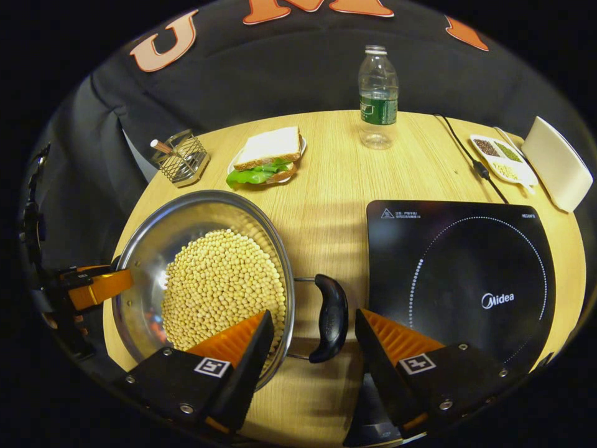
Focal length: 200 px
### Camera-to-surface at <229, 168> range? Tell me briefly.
Estimated at 34.8 cm.

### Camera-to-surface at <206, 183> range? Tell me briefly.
Estimated at 36.0 cm.

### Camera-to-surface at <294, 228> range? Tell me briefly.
Estimated at 25.1 cm.

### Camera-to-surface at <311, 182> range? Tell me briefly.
Estimated at 29.2 cm.

